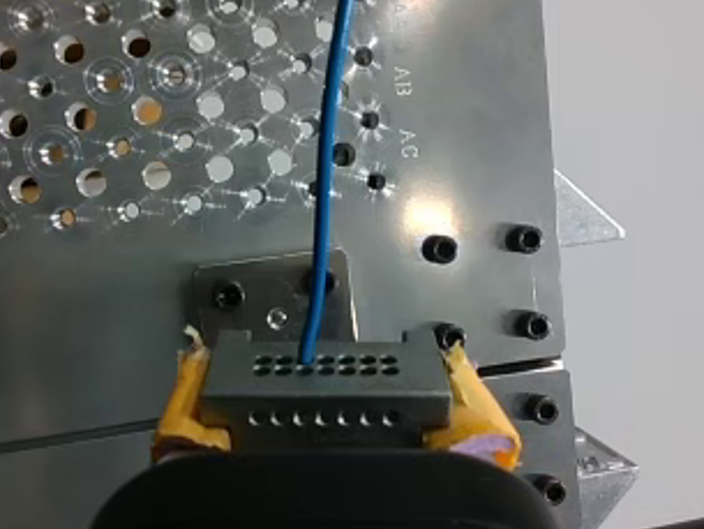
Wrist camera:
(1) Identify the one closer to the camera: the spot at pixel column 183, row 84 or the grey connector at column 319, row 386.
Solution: the grey connector at column 319, row 386
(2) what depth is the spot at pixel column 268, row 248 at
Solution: about 22.6 cm
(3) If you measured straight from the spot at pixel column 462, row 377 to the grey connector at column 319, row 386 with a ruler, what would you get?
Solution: about 2.8 cm
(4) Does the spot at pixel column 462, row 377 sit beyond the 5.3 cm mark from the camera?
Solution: yep
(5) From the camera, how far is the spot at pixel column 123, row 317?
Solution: about 22.0 cm
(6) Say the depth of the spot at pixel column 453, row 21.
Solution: about 23.2 cm
